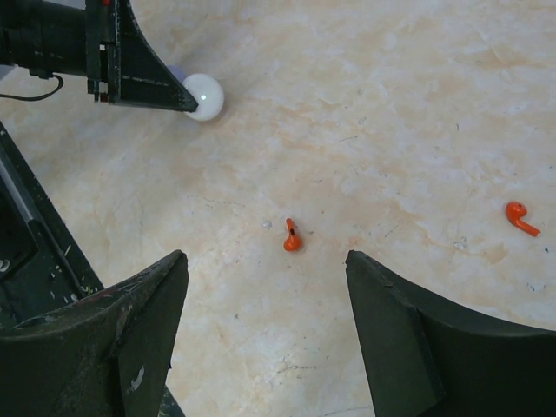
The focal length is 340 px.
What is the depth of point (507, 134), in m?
0.31
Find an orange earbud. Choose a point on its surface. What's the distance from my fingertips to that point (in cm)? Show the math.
Where the fingertips would meet: pixel (269, 257), depth ≈ 14.9 cm
Orange earbud: pixel (516, 210), depth ≈ 27.5 cm
Ahead = object depth - fingertip depth = 27.5 - 14.9 = 12.6 cm
Right of the fingertips ≈ 19.8 cm
Down from the fingertips ≈ -2.1 cm
Total distance = √(ahead² + right² + down²) = √(12.6² + 19.8² + (-2.1)²) = 23.6 cm
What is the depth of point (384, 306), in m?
0.10
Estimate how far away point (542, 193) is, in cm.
28.4
